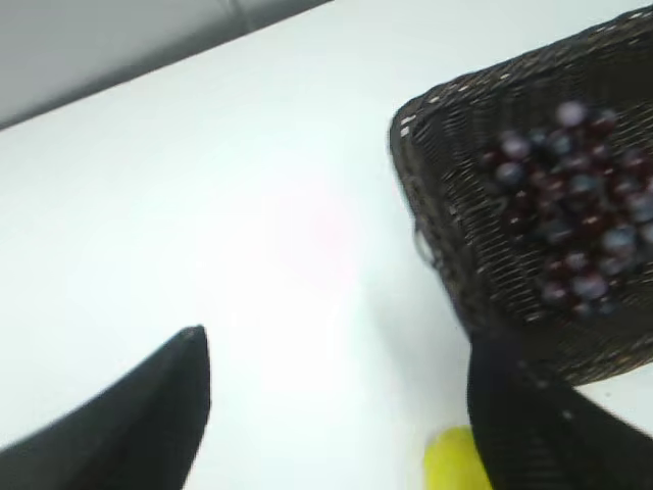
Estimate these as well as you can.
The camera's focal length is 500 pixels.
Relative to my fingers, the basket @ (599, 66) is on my right.
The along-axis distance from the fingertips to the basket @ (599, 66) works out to 11.5 in.
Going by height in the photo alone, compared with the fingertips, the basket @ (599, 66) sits higher.
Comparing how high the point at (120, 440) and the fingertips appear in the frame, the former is lower.
